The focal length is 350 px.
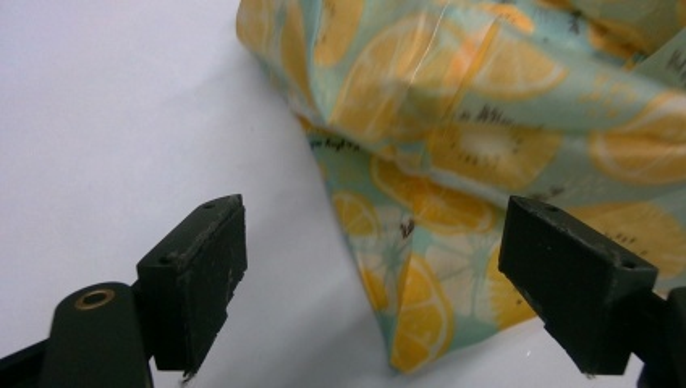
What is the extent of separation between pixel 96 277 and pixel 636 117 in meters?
0.192

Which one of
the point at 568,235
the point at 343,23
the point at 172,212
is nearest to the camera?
the point at 568,235

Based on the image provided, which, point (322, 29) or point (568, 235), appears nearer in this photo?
point (568, 235)

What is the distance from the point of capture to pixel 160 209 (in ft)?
0.510

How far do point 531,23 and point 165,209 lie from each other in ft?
0.800

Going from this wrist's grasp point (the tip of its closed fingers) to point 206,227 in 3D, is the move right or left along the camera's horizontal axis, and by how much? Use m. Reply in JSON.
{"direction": "left", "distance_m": 0.040}

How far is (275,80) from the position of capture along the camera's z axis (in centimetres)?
17.5

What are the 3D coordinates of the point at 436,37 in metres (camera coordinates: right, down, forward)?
(0.026, -0.044, 0.098)

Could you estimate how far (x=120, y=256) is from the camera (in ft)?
0.476

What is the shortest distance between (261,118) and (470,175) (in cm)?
10.9

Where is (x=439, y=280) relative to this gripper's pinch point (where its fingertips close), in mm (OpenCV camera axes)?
(25, 24, 14)

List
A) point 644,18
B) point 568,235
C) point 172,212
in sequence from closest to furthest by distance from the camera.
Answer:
1. point 568,235
2. point 172,212
3. point 644,18

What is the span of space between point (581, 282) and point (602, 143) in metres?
0.053

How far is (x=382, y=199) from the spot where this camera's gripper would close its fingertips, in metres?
0.037

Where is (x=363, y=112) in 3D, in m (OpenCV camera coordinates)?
(0.006, -0.025, 0.109)

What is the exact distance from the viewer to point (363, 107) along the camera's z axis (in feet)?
0.356

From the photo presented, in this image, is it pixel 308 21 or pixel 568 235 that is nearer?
pixel 568 235

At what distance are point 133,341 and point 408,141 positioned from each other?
9.5 centimetres

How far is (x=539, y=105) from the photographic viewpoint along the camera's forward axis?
3.74 inches

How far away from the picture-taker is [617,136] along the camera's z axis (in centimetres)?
10.0

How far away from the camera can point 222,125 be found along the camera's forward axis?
7.02 inches

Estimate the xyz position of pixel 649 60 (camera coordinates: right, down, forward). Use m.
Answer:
(0.115, -0.050, 0.131)

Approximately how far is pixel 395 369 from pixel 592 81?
11.2 centimetres

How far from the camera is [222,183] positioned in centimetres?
16.2

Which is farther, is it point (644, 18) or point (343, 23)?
point (644, 18)

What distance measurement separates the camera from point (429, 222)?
0.454 feet

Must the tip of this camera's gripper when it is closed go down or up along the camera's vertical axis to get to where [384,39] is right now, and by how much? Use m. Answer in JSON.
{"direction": "up", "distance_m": 0.055}
